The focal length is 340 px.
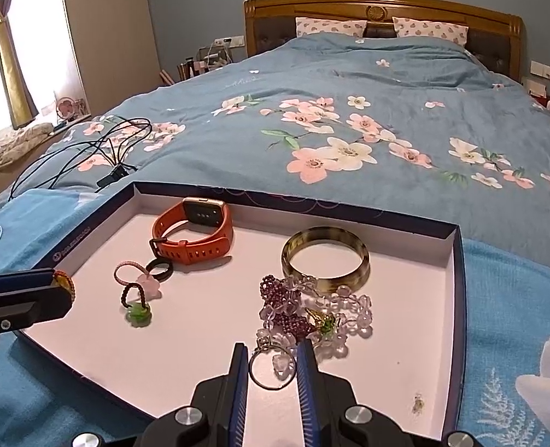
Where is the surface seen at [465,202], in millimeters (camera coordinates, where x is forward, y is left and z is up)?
(420, -267, 37)

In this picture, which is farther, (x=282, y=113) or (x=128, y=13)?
(x=128, y=13)

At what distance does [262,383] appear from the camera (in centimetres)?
16.4

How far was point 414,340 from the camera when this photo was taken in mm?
176

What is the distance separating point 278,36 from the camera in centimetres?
200.6

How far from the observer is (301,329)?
0.177 m

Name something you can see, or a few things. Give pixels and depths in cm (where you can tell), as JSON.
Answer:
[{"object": "thin silver ring", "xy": [280, 363]}, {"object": "tiny earring", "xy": [417, 404], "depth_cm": 14.3}]

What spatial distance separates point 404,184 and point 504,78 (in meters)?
1.510

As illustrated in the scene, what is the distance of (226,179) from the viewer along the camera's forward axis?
493mm

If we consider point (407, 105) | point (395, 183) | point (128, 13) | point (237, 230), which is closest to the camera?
point (237, 230)

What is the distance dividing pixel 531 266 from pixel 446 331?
0.110 m

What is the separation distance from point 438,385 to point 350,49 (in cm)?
179.1

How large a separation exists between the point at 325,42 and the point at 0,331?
6.328ft

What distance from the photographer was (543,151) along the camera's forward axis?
2.127 ft

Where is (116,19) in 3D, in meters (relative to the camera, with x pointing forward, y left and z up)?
(2.074, 1.206, 1.654)

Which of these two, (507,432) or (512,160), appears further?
(512,160)

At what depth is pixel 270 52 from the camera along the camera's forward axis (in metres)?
1.687

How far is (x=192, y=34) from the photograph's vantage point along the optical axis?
2.358 meters
